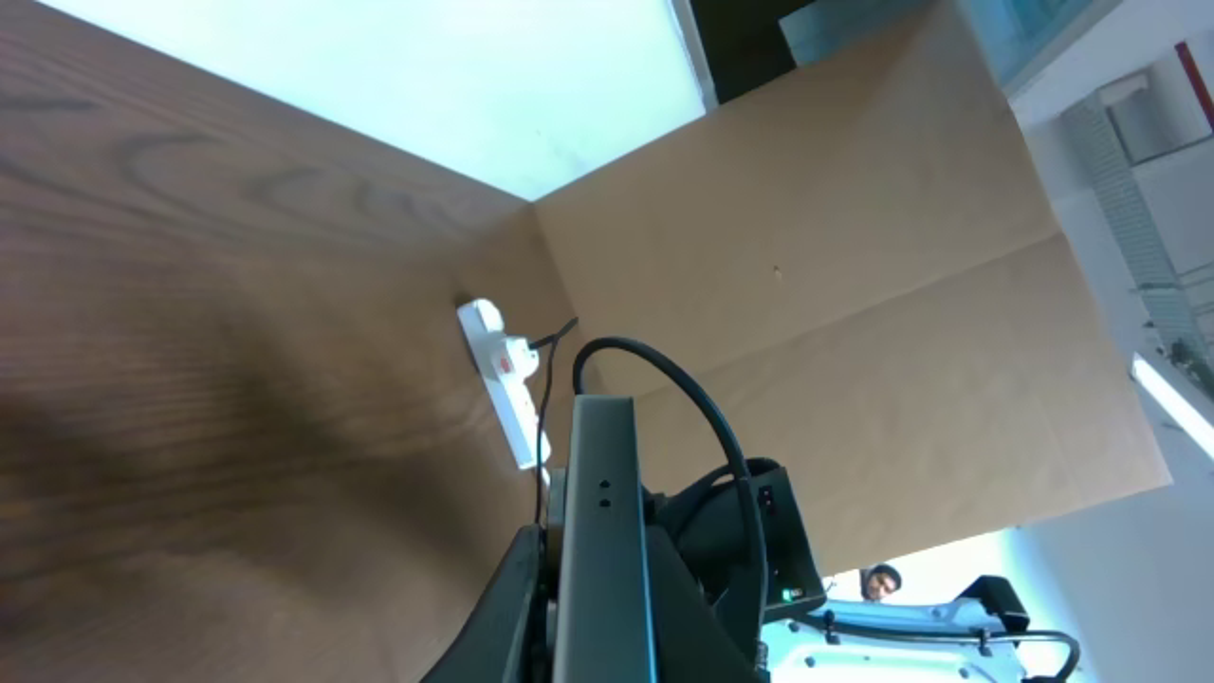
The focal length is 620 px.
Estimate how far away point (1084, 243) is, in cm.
274.9
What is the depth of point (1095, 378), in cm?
89.4
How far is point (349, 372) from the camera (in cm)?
51.8
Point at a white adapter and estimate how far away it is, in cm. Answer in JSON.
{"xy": [507, 361], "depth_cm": 70.5}
